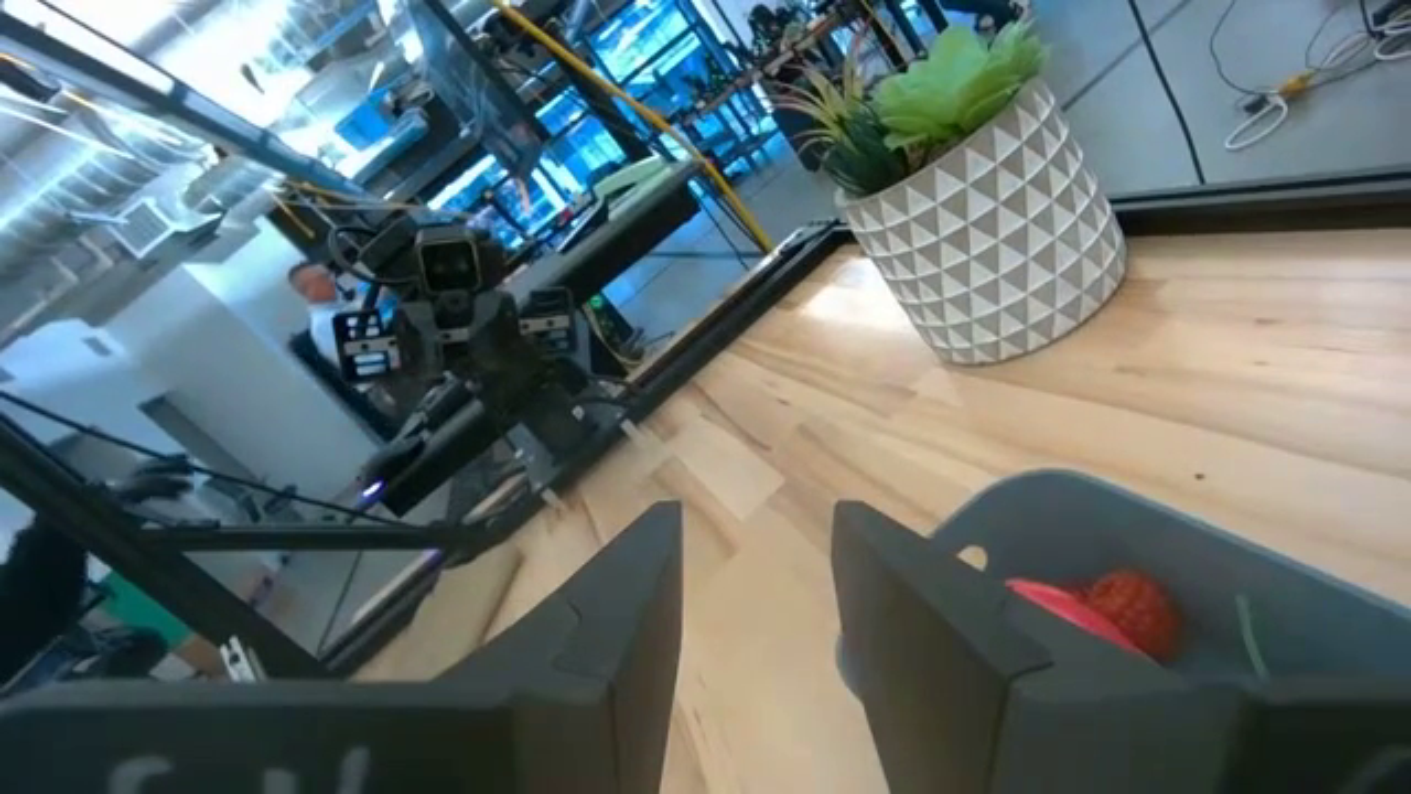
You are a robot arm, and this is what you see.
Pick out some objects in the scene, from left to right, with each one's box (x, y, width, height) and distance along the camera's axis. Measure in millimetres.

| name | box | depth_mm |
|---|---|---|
| green succulent plant | [774, 35, 134, 161] | 398 |
| white geometric plant pot | [838, 79, 289, 285] | 376 |
| green succulent plant | [871, 22, 174, 139] | 351 |
| gray plastic bin | [933, 470, 478, 207] | 247 |
| red textured ball | [1087, 569, 95, 93] | 225 |

